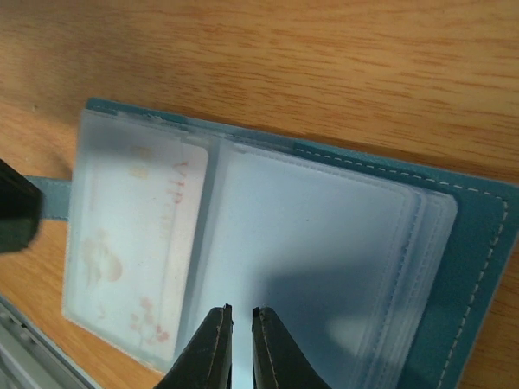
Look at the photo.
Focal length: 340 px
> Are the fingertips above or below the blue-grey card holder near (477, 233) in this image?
Below.
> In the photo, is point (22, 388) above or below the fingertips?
Below.
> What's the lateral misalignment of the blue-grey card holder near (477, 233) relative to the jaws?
Right by 0.054 metres.
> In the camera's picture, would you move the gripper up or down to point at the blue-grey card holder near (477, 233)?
Up.
